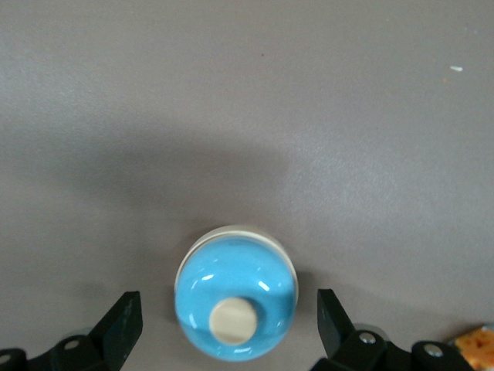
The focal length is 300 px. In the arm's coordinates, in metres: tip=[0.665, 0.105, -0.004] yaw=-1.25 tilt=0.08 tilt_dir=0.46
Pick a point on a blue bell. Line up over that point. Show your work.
Blue bell: at (235, 304)
Where the gripper would land: (229, 295)
Error right in the picture ≈ 0.006 m
Error up in the picture ≈ 0.011 m (measured in the arm's xy plane; from this camera angle, the point appears below the landing spot)
Picture right, in the arm's axes = (cos(yaw), sin(yaw)) = (cos(-1.25), sin(-1.25)) = (0.315, -0.949)
Picture up, in the arm's axes = (-sin(yaw), cos(yaw)) = (0.949, 0.315)
Move = error right * picture right + error up * picture up = 0.006 * (0.315, -0.949) + 0.011 * (0.949, 0.315) = (0.012, -0.002) m
Goal = tip + move = (0.665, 0.105) + (0.012, -0.002) = (0.677, 0.103) m
Length of the move = sqrt(0.012^2 + (-0.002)^2) = 0.012 m
Lined up to begin with (within 0.02 m)? 0.012 < 0.02, so yes
